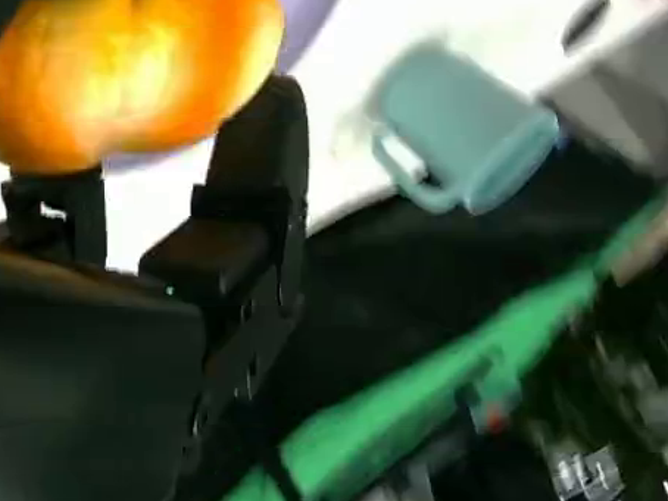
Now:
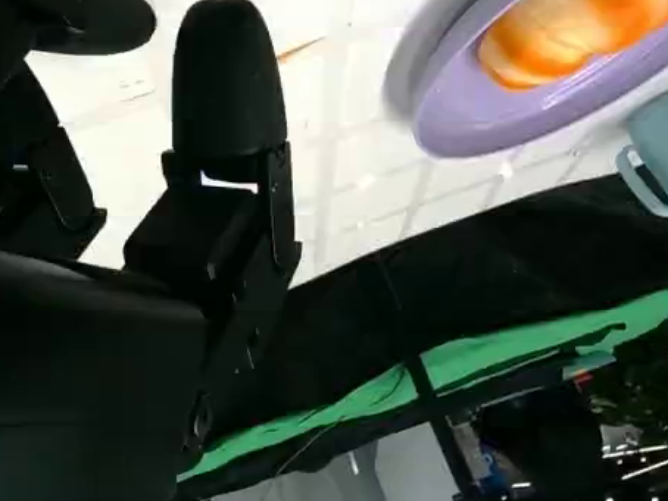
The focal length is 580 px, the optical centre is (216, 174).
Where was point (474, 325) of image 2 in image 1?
[334, 391]
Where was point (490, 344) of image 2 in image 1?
[359, 409]
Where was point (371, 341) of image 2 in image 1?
[217, 444]
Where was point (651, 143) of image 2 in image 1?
[404, 119]
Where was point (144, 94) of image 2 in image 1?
out of view
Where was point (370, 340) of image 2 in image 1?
[215, 443]
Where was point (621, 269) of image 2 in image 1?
[473, 285]
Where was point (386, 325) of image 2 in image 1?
[232, 419]
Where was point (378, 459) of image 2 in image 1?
out of view
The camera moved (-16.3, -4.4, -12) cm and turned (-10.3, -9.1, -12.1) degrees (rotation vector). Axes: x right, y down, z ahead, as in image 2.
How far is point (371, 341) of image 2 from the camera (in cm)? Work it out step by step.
Match in image 1: (217, 444)
Lens distortion: small
With the camera's turn undone = (217, 444) rotated by (10.3, 9.1, 12.1) degrees = (263, 331)
Shift in x = 263 - 371 = -108 px
Pixels from centre = 263 - 216 = 47 px
Depth = (focal length × move right - pixels from centre × move ahead) / shift = (580 × (-16.3) - 47 × (-12)) / (-108) = (-9454 - (-564)) / (-108) = -8890 / (-108) = 82.3 cm
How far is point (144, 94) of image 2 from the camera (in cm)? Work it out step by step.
Match in image 1: out of view, so can't triangulate
Depth ≈ 27.7 cm
